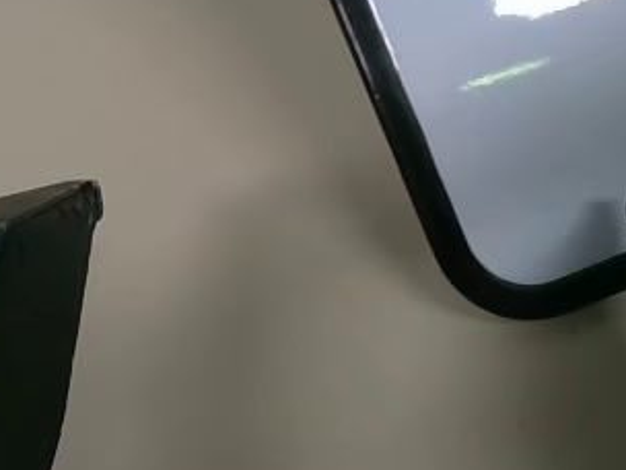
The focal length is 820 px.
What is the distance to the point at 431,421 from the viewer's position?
114 mm

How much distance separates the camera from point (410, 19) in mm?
111

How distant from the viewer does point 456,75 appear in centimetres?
11.1

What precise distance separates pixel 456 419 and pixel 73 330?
0.173ft

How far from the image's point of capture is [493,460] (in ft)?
0.363

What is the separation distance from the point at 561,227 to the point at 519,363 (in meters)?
0.020

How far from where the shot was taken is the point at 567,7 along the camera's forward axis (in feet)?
0.362

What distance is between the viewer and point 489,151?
0.111 meters

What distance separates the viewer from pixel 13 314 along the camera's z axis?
0.075 metres

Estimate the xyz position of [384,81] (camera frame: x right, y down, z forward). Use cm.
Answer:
(1.0, -2.1, 11.1)

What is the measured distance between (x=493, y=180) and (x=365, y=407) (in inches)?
1.42

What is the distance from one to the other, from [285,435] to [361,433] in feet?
0.034

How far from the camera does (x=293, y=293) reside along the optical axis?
12.5 centimetres

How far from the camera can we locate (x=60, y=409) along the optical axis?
0.293ft

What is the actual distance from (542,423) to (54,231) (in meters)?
0.068

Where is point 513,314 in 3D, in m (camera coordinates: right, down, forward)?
(0.027, 0.010, 0.112)

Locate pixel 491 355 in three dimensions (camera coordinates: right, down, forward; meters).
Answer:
(0.025, 0.017, 0.117)

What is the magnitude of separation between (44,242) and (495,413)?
0.064 metres
